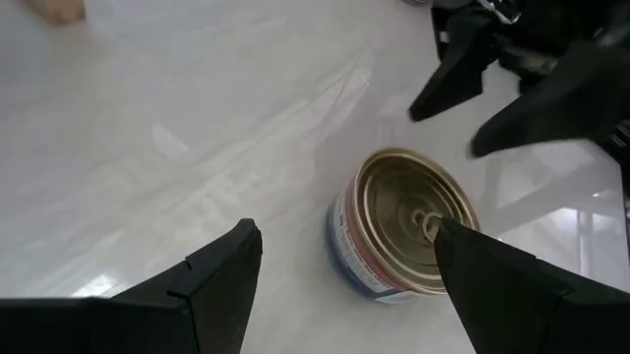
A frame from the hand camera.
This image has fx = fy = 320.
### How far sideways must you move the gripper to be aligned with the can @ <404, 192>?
Right 4 centimetres

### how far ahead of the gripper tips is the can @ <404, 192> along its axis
7 centimetres

